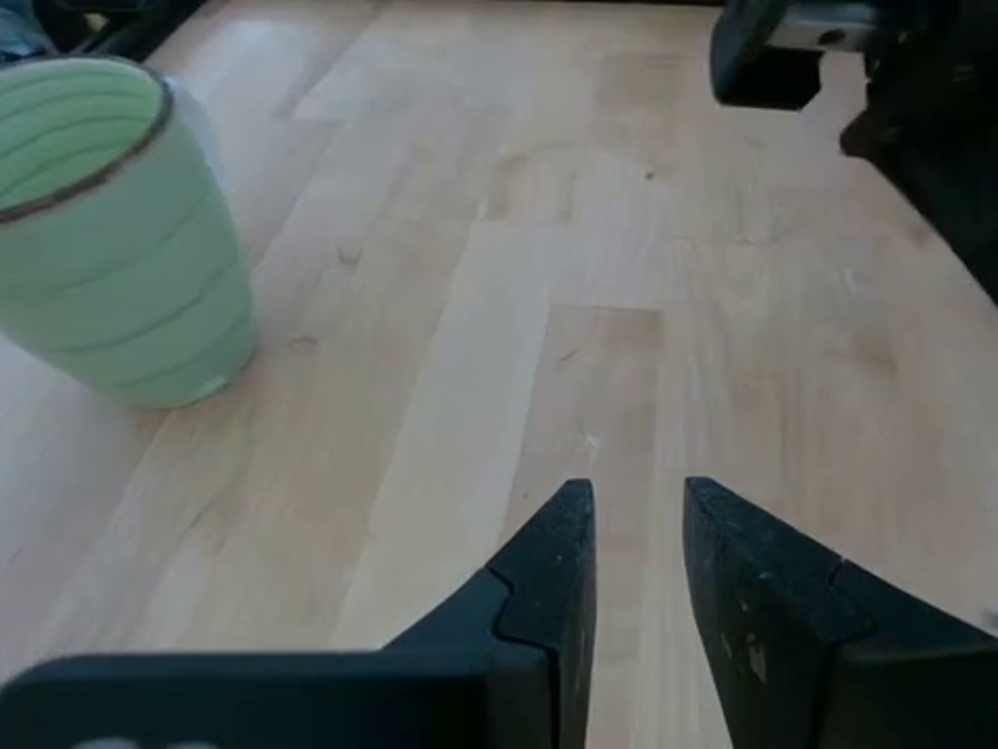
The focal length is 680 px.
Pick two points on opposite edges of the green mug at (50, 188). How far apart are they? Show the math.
Actual size ≈ 11.4 cm
Edge pixels: (10, 67), (120, 399)
Apparent size = sqrt((120 - 10)^2 + (399 - 67)^2) = 350 px
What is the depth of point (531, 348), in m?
0.275
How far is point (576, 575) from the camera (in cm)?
7.3
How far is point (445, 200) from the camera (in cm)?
33.5
